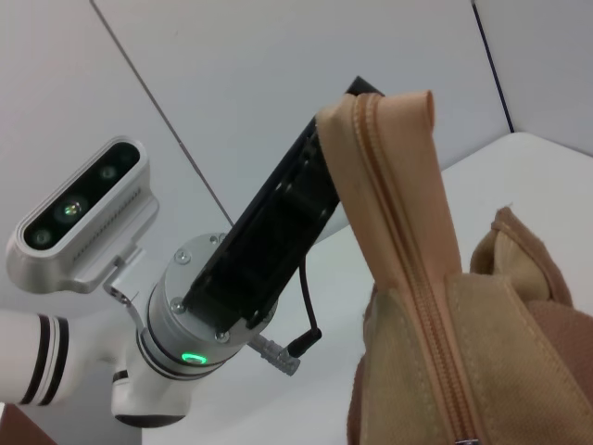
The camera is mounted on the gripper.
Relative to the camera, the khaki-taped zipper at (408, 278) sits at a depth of 14 centimetres.
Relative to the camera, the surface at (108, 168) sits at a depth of 26 centimetres.
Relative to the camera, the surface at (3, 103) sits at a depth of 63 centimetres.
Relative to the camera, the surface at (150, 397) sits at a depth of 32 centimetres.
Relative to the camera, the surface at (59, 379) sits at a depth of 32 centimetres.
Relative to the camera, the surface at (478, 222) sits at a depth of 64 centimetres.
